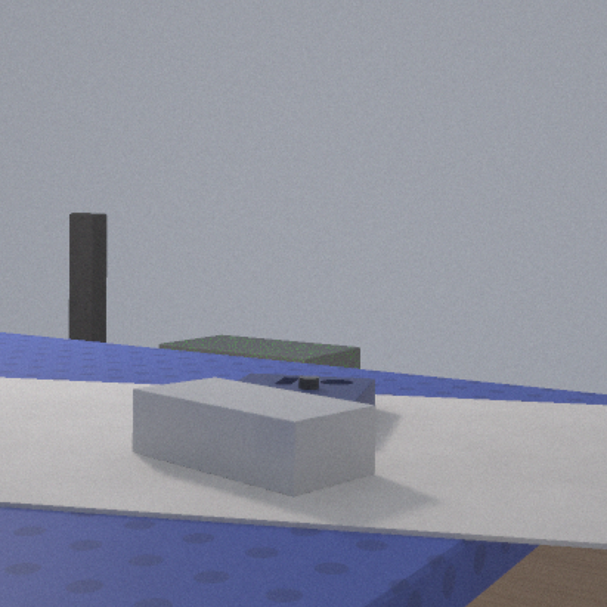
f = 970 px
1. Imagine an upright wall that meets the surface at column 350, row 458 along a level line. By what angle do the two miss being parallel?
around 0°
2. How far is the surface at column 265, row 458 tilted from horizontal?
around 90°
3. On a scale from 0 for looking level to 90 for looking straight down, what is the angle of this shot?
around 5°
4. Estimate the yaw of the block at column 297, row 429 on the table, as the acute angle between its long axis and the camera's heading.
around 46°
